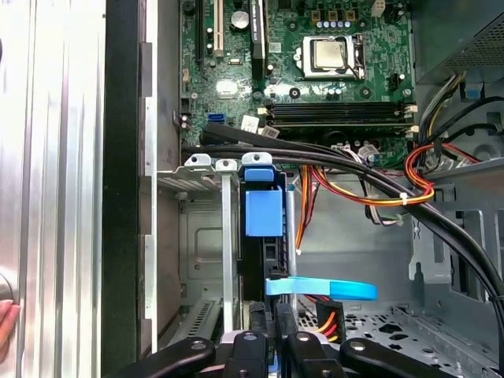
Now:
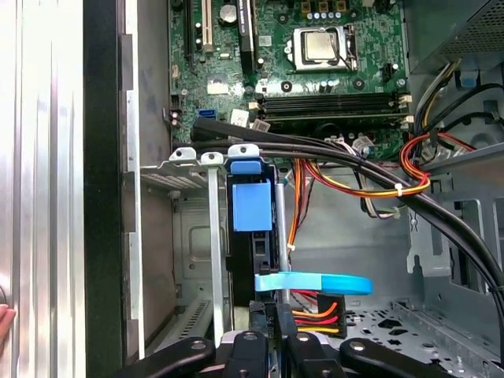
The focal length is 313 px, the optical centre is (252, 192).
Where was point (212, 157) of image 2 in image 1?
[226, 163]
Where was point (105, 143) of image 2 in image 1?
[125, 148]
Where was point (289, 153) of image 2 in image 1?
[297, 159]
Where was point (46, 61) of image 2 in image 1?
[58, 61]
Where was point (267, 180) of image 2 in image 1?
[278, 187]
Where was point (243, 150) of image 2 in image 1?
[257, 158]
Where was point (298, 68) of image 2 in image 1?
[306, 76]
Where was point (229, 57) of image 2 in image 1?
[239, 62]
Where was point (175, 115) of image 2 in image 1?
[184, 118]
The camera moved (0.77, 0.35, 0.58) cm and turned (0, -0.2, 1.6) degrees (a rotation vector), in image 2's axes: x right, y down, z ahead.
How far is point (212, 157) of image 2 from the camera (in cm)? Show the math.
Match in image 1: (226, 163)
Lens distortion: small
Corrected for the turn = (226, 163) rotated by (0, 0.2, -1.6) degrees = (226, 164)
Disparity in x = 226 - 212 = 14 px
Pixels from centre = 226 - 252 = -26 px
Depth = (focal length · move right - pixels from centre · move ahead) / disparity = (313 · 0.77 - (-26) · 0.58) / 14 = (241.01 - (-15.08)) / 14 = 256.09 / 14 = 18.3 cm
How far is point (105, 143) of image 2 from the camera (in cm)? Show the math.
Match in image 1: (125, 148)
Lens distortion: small
Corrected for the turn = (125, 148) rotated by (0, 0.2, -1.6) degrees = (125, 152)
Disparity in x = 125 - 105 = 20 px
Pixels from centre = 125 - 252 = -127 px
Depth = (focal length · move right - pixels from centre · move ahead) / disparity = (313 · 0.77 - (-127) · 0.58) / 20 = (241.01 - (-73.66)) / 20 = 314.67 / 20 = 15.7 cm
